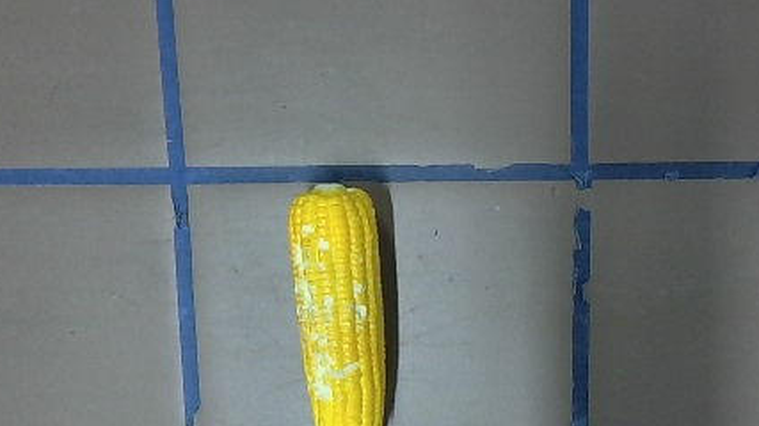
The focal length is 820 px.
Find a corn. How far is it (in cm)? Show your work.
Pixel: (335, 252)
Edges: (303, 342), (383, 335)
Apparent size = √((383 - 303)² + (342 - 335)²) = 80 px
Physical size ≈ 4.4 cm
Distance from the camera = focal length × physical size / apparent size = 820 × 4.4 / 80 = 45.1 cm
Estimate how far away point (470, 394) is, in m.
0.506
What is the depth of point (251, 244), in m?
0.493
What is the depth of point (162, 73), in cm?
47.8
